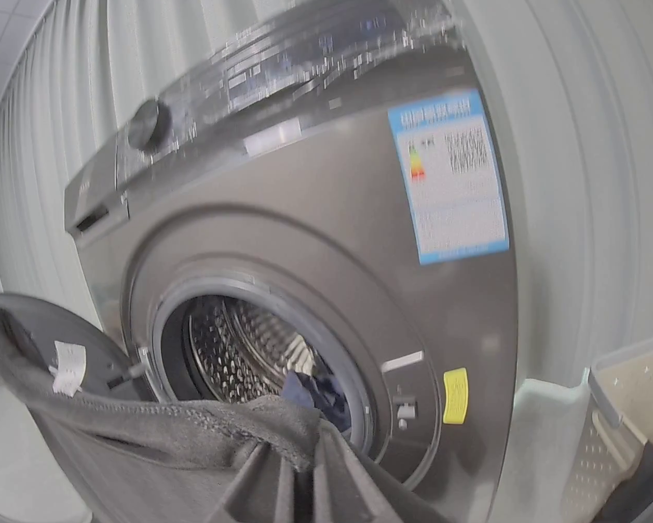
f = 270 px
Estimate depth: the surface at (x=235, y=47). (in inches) ~7.9 inches
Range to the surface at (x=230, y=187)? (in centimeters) ~22.9 centimeters
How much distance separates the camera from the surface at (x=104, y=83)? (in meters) ~0.871 meters
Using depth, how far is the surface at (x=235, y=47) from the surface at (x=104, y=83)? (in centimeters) ~132.1 centimeters
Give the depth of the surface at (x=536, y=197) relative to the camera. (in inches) ~21.8 inches
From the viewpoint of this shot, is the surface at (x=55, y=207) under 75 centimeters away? No
